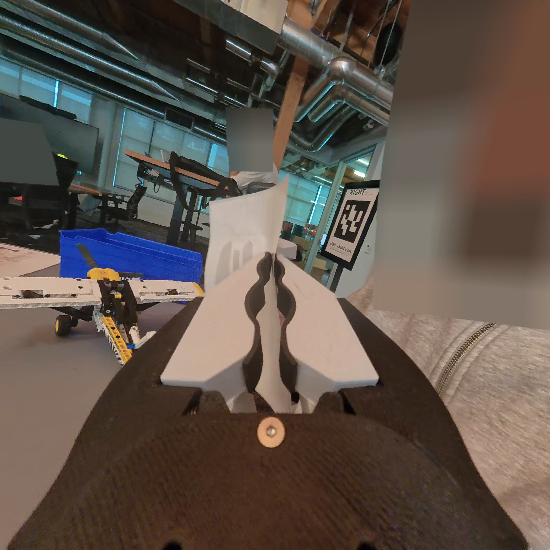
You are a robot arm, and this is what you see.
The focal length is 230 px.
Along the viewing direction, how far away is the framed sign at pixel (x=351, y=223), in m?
0.856 metres.
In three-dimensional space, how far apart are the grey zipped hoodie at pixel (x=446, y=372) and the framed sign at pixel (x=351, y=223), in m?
0.708 metres.
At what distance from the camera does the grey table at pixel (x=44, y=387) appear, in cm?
25.9 centimetres.
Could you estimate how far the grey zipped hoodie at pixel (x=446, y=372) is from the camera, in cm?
21.8 centimetres.
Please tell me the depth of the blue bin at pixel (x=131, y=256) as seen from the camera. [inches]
20.1 inches.
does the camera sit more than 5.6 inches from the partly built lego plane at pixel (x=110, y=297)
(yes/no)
Yes.
